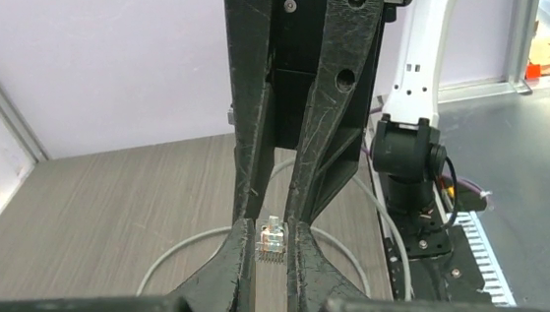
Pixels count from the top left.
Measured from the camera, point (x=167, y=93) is 86 centimetres away.
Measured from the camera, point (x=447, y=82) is 84 centimetres away.
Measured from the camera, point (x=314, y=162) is 18 centimetres away.
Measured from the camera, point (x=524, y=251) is 52 centimetres away.
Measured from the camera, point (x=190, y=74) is 83 centimetres away.
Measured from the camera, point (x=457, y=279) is 51 centimetres away.
